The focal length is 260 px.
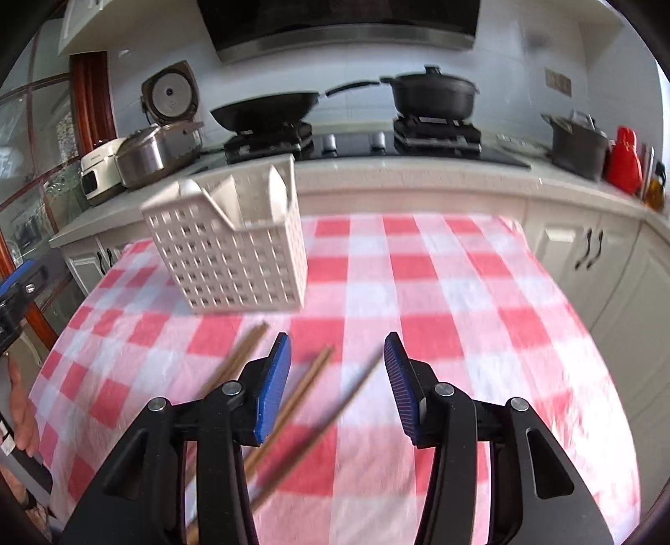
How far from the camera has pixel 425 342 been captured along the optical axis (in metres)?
0.231

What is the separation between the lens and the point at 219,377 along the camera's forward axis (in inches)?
8.36

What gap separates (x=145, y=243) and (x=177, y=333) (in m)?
0.380

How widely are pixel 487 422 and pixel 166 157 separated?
0.935 meters

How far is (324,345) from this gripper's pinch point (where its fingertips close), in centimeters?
11.1

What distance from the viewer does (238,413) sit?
2.60 inches

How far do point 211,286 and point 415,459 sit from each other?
252 millimetres

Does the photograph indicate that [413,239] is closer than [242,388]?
No

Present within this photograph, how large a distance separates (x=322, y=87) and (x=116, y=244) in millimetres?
874

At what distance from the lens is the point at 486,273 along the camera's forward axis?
300 mm

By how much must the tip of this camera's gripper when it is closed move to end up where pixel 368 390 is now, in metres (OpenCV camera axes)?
(0.025, 0.057, 0.069)

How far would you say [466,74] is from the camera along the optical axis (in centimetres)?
67.3

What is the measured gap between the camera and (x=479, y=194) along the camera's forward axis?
410 mm

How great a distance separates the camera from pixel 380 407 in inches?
7.29

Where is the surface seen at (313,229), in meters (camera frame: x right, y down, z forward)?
(-0.040, -0.082, 0.433)

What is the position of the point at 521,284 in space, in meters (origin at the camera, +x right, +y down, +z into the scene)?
(0.241, 0.010, 0.275)

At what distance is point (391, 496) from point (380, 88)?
107.6 cm

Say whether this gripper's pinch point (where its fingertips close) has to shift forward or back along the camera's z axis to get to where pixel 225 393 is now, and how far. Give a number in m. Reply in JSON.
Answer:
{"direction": "back", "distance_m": 0.058}

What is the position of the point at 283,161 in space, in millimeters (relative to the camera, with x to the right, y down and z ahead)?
(-56, -122, 249)

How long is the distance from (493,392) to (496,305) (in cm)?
11.4

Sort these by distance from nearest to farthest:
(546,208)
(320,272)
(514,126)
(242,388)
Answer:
(242,388) < (320,272) < (546,208) < (514,126)

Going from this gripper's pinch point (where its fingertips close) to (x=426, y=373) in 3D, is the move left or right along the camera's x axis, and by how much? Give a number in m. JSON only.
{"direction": "right", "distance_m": 0.032}

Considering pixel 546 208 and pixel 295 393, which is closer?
pixel 295 393

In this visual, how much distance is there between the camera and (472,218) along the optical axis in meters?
0.428

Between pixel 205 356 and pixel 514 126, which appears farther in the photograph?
pixel 514 126

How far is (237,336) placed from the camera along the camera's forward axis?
255 millimetres

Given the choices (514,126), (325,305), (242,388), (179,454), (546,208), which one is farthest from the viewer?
(514,126)
